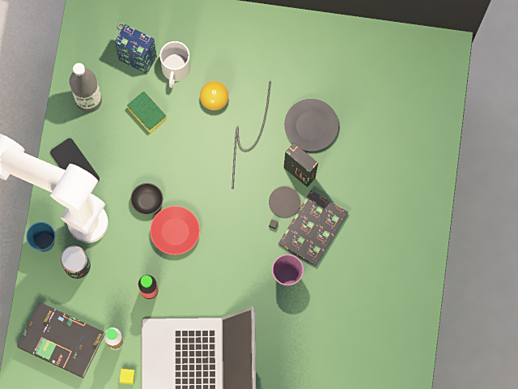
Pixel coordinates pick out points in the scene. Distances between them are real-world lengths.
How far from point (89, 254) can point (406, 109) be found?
1.006 metres

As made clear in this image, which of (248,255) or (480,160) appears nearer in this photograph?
(248,255)

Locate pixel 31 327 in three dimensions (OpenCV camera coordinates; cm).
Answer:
(-63.3, 37.0, 445.9)

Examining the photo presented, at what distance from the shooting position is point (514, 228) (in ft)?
17.076

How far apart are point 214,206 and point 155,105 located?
335mm

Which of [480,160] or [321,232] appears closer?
[321,232]

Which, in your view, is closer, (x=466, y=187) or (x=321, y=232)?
(x=321, y=232)

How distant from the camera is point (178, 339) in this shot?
176.36 inches

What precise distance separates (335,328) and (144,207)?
642mm

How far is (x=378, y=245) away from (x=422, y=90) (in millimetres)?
478

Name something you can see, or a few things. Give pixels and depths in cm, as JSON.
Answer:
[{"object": "bottle", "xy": [148, 287], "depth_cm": 439.4}, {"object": "can", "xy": [75, 262], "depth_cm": 442.7}]

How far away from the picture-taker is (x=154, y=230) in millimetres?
4545

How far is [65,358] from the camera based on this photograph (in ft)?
14.569

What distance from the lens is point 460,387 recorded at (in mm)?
5085

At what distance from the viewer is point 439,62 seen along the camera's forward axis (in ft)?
15.373

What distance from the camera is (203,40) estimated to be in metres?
4.693

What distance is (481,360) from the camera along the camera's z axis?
5.106 meters

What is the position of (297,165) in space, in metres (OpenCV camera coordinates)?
(0.107, -0.080, 4.464)
